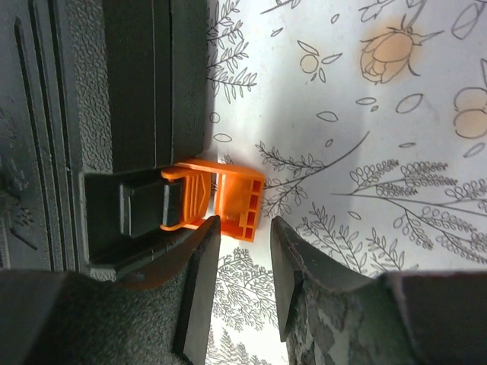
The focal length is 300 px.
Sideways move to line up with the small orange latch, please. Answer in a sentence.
The sideways correction needed to align the end effector with the small orange latch is 0.2 centimetres to the left.
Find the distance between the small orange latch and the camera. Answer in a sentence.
In camera coordinates, the small orange latch has a depth of 15.0 centimetres.
